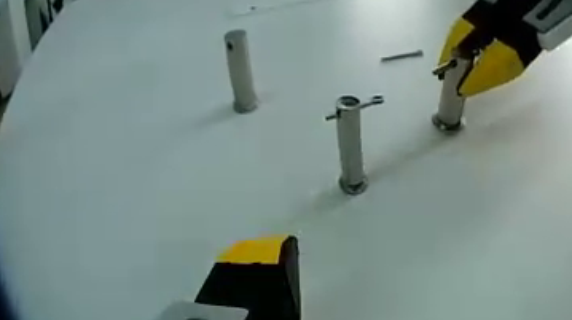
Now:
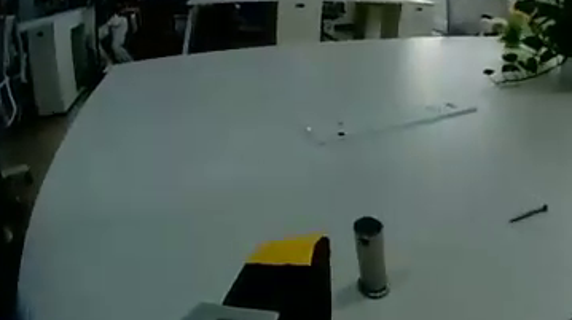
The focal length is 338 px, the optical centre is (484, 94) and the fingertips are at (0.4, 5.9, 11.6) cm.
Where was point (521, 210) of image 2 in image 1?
[394, 53]
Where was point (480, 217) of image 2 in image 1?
[354, 58]
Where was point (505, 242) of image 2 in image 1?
[373, 74]
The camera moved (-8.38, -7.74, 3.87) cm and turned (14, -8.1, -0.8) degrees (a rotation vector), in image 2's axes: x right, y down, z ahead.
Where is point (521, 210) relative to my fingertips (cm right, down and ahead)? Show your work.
Same point in image 1: (394, 53)
Lens distortion: small
Without the rotation = (394, 53) rotated by (-14, 8.1, 0.8) degrees = (444, 135)
Disparity in x = 444 - 521 = -77 px
Pixels from centre = 444 - 484 = -40 px
Depth = (focal length · move right - pixels from centre · move ahead) / disparity = (338 · (-8.38) - (-40) · 3.87) / (-77) = (-2832.44 - (-154.8)) / (-77) = -2677.64 / (-77) = 34.8 cm
Right of the camera ≈ 4.1 cm
Down from the camera ≈ 12.5 cm
Offset = (right, down, depth) - fingertips = (4.1, 12.5, 34.8) - (0.4, 5.9, 11.6) = (3.7, 6.6, 23.2) cm
Between the fingers? no
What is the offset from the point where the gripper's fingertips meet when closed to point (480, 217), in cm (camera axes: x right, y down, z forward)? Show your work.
Same point in image 1: (354, 58)
Lens distortion: too large to triangulate
Depth by eye ≈ 32.0 cm
Right of the camera ≈ -0.4 cm
Down from the camera ≈ 12.2 cm
Offset = (right, down, depth) - fingertips = (-0.4, 12.2, 32.0) - (0.4, 5.9, 11.6) = (-0.8, 6.3, 20.4) cm
Between the fingers? no
